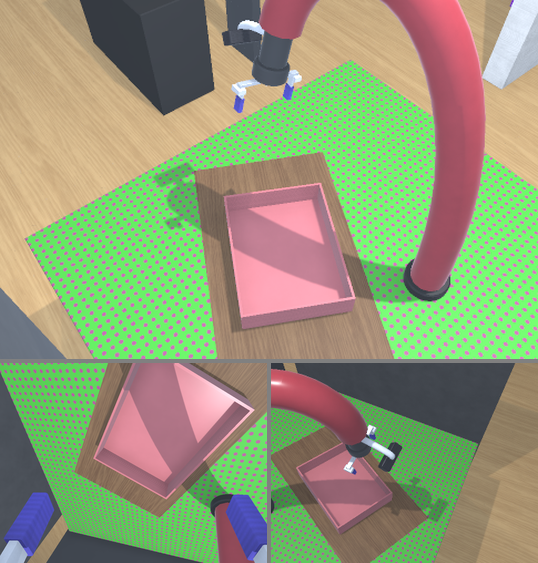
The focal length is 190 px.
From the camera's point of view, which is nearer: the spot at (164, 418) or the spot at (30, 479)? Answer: the spot at (164, 418)
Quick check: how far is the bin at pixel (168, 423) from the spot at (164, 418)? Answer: approximately 0.6 in
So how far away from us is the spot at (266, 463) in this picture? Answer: approximately 16.3 in
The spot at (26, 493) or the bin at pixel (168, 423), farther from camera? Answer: the spot at (26, 493)
